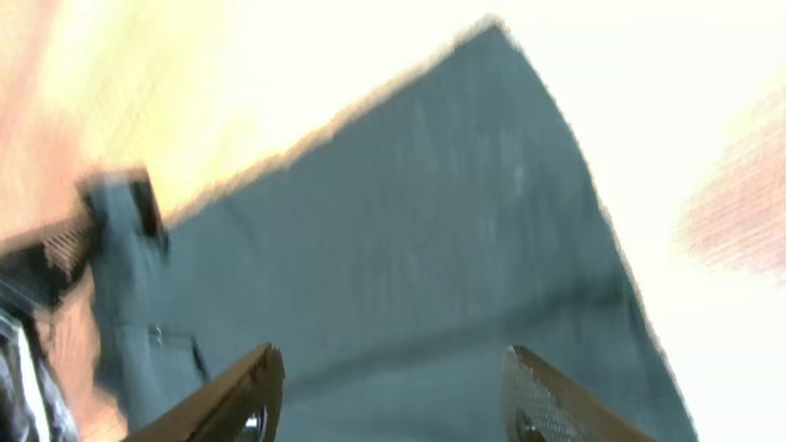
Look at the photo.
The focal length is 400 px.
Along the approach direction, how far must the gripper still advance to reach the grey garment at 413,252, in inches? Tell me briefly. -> That'd be 6.5 inches.
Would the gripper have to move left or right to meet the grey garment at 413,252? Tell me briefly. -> Should be right.
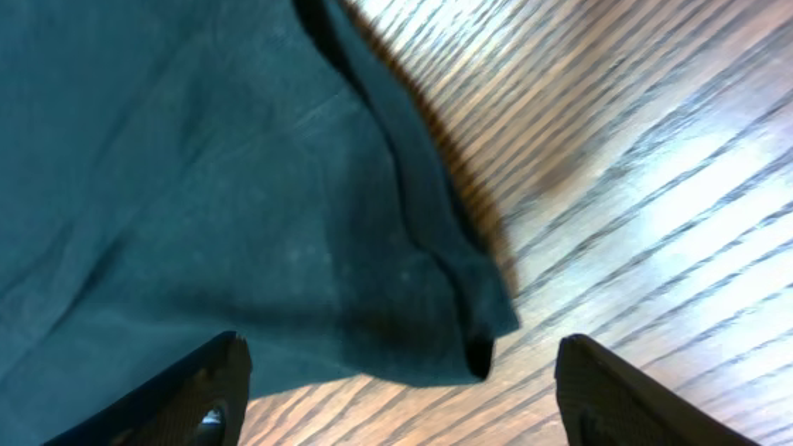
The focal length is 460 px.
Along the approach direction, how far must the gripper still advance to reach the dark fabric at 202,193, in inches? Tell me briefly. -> That'd be 2.3 inches.
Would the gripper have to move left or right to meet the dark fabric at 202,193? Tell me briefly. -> Should be left.
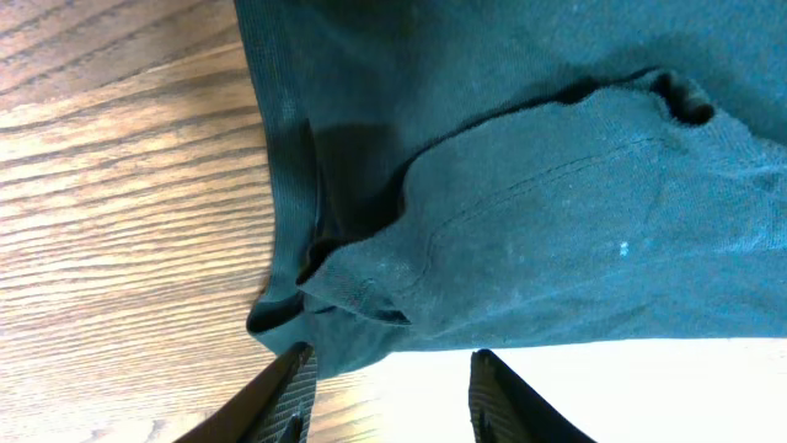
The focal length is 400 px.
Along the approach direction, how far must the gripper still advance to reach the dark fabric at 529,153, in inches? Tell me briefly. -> That'd be 1.7 inches.
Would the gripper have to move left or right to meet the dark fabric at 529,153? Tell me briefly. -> Should be right.
